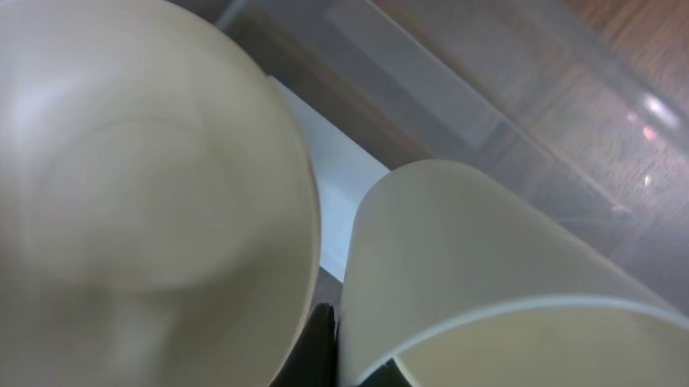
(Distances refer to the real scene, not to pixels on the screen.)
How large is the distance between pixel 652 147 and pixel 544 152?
0.069 metres

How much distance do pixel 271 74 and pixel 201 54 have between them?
61 millimetres

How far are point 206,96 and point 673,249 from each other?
0.959 ft

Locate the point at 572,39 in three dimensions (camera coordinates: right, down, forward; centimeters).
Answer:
(14.1, -9.6, 22.0)

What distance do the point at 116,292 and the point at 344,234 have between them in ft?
0.439

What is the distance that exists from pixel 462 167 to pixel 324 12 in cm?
12.7

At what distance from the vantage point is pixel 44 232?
0.633 ft

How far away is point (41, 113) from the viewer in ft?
0.577

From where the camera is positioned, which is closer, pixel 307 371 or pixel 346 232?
pixel 307 371

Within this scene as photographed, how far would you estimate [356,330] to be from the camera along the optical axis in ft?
0.250

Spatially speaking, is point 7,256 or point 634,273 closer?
point 7,256

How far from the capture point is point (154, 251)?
20.0cm

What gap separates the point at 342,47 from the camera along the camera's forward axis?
21.9 cm

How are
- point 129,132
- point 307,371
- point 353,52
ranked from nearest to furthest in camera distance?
point 307,371 → point 129,132 → point 353,52

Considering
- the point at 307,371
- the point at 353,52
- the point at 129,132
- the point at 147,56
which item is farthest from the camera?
the point at 353,52

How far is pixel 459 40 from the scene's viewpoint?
0.219 meters

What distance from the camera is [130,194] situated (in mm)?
198

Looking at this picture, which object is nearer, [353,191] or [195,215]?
[195,215]

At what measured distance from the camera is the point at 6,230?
0.607 ft

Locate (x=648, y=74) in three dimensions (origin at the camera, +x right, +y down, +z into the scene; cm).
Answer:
(18.9, -7.4, 22.0)

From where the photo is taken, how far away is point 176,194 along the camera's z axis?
199mm

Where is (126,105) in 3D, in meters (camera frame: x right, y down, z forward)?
(-0.114, -0.046, 0.186)

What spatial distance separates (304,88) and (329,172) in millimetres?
53
